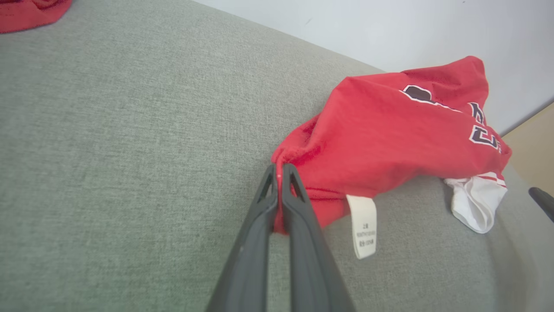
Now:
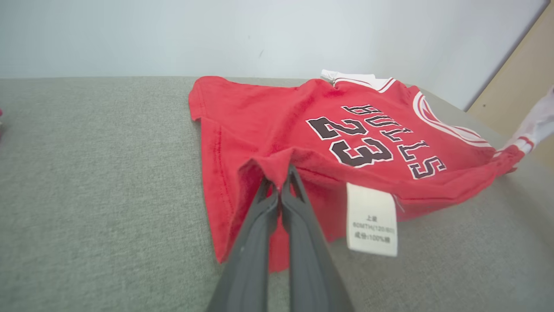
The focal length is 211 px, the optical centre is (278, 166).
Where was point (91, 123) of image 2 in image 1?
[150, 19]
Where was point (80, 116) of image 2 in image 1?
[141, 11]
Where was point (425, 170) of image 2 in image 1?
hidden
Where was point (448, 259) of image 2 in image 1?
[431, 231]
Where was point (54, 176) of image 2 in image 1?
[114, 46]
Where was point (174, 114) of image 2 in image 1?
[223, 36]
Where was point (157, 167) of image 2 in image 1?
[202, 70]
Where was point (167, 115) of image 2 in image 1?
[217, 35]
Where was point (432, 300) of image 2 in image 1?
[407, 252]
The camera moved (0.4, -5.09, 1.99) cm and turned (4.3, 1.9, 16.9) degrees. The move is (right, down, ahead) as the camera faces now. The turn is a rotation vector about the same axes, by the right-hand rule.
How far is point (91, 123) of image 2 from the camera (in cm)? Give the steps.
In image 1: (150, 19)
Lens distortion: too large to triangulate
Depth ≈ 20.3 cm
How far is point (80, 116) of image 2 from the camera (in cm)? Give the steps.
In image 1: (141, 11)
Lens distortion: too large to triangulate
Depth ≈ 20.8 cm
